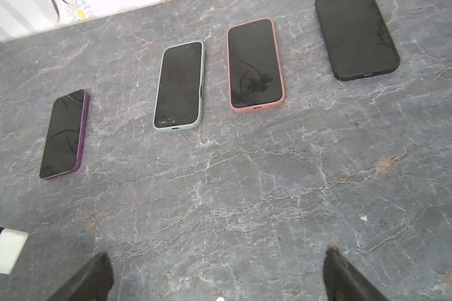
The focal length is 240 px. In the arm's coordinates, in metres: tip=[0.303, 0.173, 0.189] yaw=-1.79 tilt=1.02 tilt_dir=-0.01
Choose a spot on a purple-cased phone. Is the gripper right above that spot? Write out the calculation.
Purple-cased phone: at (62, 161)
Where the gripper would land: (270, 272)
Gap right in the picture ≈ -0.305 m
Gap up in the picture ≈ 0.145 m
Picture right, in the arm's axes = (cos(yaw), sin(yaw)) = (cos(-1.79), sin(-1.79)) = (-0.217, -0.976)
Picture up, in the arm's axes = (-sin(yaw), cos(yaw)) = (0.976, -0.217)
Move = gap right · picture right + gap up · picture up = -0.305 · (-0.217, -0.976) + 0.145 · (0.976, -0.217) = (0.208, 0.266) m
New position = tip + move = (0.303, 0.173) + (0.208, 0.266) = (0.511, 0.439) m
Length of the move = √(0.208² + 0.266²) = 0.338 m
Lined up (within 0.02 m)? 0.338 ≥ 0.02, so no
